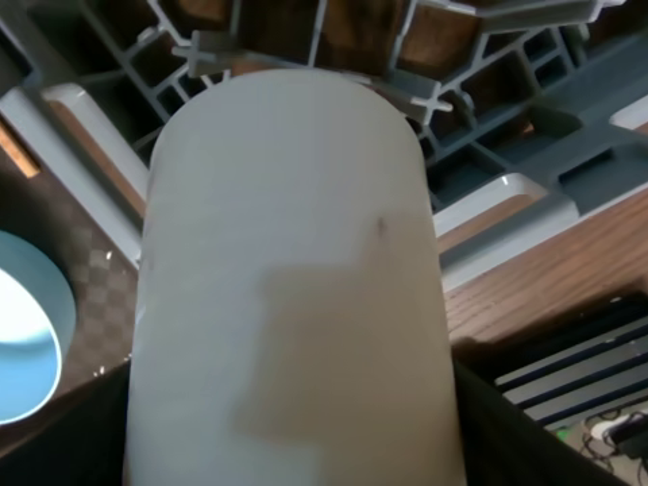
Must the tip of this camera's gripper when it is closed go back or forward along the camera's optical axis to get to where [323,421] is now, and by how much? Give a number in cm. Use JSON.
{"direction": "back", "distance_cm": 2.6}

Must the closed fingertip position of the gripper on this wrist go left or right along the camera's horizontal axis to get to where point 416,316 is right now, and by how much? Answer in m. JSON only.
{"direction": "right", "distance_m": 0.026}

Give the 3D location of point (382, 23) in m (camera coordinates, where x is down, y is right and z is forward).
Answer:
(-0.102, 0.027, 0.206)

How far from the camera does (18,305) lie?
0.255 meters

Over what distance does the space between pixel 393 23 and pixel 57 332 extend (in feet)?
0.746

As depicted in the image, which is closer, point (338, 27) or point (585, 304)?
point (338, 27)

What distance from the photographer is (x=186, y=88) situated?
205mm

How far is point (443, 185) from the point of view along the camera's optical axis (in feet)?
0.709

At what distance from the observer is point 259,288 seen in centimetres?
7.3

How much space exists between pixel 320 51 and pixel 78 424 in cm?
19.0

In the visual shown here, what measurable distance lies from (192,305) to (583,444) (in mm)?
324

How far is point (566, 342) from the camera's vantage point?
0.280 metres

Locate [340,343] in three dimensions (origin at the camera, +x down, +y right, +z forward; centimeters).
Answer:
(1.7, 0.3, 7.3)

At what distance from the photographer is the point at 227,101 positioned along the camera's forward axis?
0.090m

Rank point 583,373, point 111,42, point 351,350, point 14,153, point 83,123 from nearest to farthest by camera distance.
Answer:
point 351,350
point 83,123
point 111,42
point 14,153
point 583,373

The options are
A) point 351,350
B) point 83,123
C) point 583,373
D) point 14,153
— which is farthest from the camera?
point 583,373

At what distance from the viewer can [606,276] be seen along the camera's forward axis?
0.276m

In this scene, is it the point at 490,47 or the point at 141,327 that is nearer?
the point at 141,327

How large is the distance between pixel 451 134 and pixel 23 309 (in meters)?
0.271

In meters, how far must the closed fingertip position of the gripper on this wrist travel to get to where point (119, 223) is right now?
0.085

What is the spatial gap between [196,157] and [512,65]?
0.589 feet

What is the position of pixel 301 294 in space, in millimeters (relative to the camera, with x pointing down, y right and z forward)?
(9, -4, 73)

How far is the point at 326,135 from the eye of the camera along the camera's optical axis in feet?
0.282

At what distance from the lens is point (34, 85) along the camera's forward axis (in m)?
0.130

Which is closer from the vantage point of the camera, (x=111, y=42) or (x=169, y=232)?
(x=169, y=232)

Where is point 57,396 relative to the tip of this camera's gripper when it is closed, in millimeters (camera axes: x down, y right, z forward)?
(73, -176, 193)
